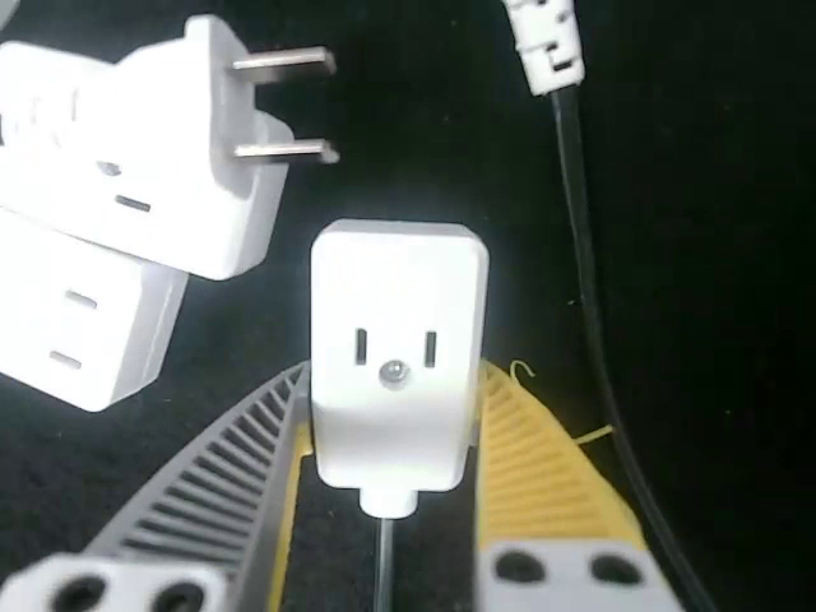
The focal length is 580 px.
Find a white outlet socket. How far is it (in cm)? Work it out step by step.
Position in the image: (397, 306)
Edges: (312, 413), (477, 420)
Size in the image = √((477 − 312)² + (420 − 413)²) = 165 px
Real size ≈ 3.3 cm
Depth = focal length × real size / size in the image = 580 × 3.3 / 165 = 11.6 cm
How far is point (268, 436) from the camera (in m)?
0.102
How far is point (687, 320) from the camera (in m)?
0.120
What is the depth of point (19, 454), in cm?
14.5
